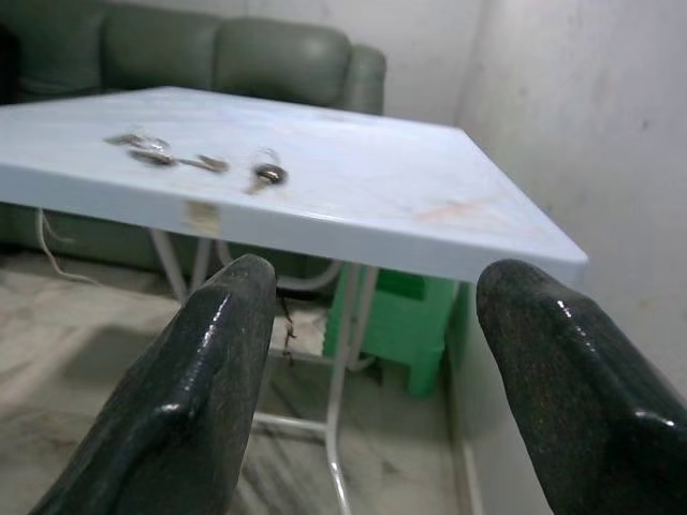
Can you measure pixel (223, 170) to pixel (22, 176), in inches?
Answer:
Around 7.5in, point to point.
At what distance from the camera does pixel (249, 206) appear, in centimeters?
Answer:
Its depth is about 41.3cm.
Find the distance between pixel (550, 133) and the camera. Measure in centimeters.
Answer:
I'd say 94.0cm.
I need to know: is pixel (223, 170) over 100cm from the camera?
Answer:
no
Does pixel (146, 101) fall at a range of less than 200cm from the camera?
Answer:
yes
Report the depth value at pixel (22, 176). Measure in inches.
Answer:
It's 16.4in away.
